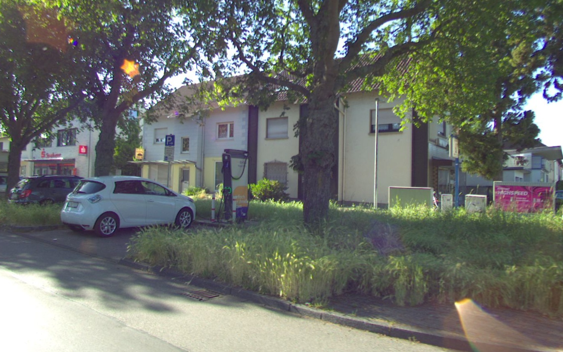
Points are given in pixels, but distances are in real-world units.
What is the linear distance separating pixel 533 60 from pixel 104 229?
16.1 metres

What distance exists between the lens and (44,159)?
150ft

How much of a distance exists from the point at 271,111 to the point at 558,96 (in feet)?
50.9

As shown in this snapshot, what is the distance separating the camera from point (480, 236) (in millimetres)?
7798

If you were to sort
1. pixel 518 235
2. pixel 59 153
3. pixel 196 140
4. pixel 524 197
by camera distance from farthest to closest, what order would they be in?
1. pixel 59 153
2. pixel 196 140
3. pixel 524 197
4. pixel 518 235

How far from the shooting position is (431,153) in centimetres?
2252

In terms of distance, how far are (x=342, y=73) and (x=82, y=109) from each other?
61.7 ft

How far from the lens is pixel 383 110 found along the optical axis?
2367 centimetres

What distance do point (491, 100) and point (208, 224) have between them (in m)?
9.05

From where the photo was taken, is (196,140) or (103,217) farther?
(196,140)

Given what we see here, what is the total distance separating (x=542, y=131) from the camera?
65.2 feet

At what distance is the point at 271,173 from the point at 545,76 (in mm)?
15630

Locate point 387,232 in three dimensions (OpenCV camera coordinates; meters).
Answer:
(2.12, 1.10, 8.58)

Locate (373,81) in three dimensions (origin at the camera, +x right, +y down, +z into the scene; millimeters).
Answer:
(2876, -2906, 13206)

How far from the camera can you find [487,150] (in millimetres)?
18780

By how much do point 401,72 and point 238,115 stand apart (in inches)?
703

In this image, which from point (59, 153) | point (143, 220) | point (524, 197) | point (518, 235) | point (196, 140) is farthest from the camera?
point (59, 153)

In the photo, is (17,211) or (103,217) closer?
(103,217)

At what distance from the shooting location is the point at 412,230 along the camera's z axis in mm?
8386

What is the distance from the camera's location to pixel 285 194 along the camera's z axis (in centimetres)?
2673

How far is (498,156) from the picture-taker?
18555 mm

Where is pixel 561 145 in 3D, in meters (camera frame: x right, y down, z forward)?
(20.45, -2.19, 32.02)
